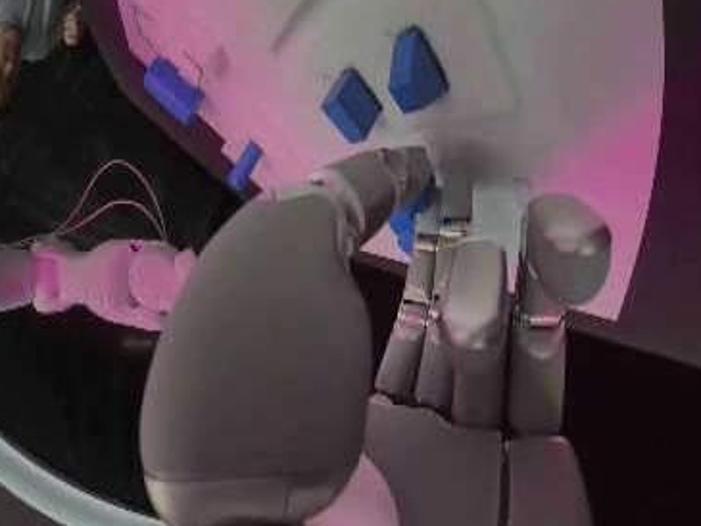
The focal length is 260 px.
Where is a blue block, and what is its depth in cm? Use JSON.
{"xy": [417, 79], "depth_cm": 7.6}
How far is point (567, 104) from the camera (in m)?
0.068
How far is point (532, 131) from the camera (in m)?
0.086
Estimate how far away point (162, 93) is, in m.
0.189
